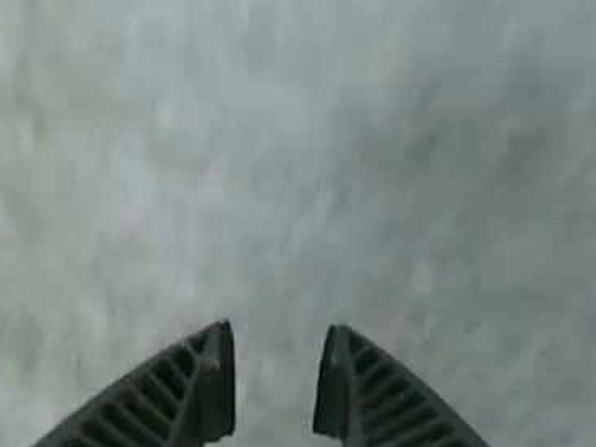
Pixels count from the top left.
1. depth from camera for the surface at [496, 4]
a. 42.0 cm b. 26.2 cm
b
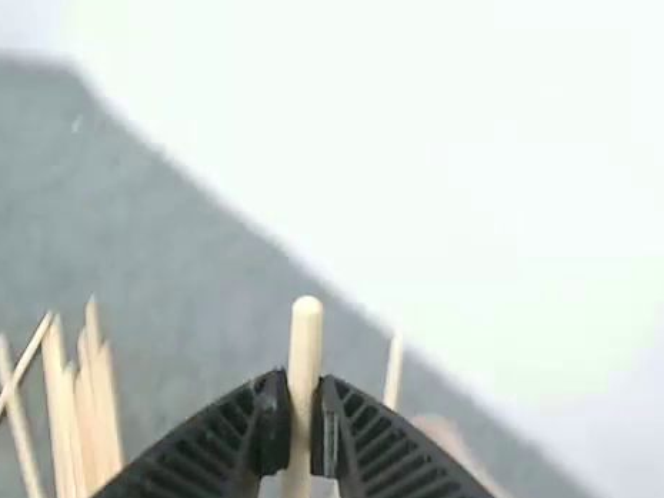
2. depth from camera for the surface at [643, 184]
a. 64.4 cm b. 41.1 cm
b
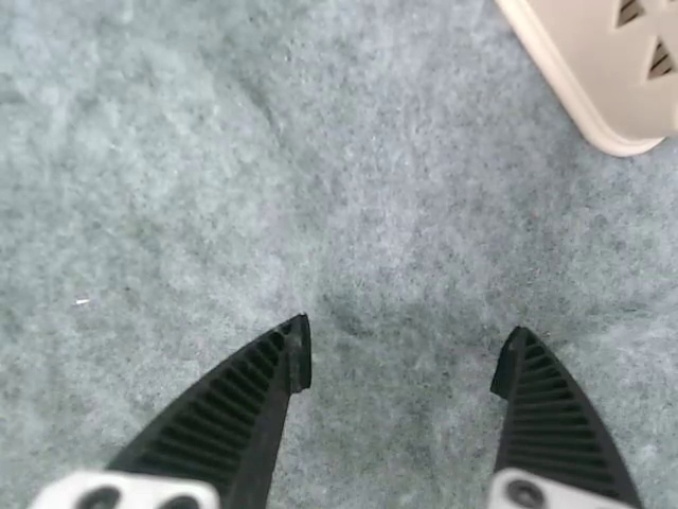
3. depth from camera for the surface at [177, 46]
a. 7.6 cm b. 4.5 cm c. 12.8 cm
c
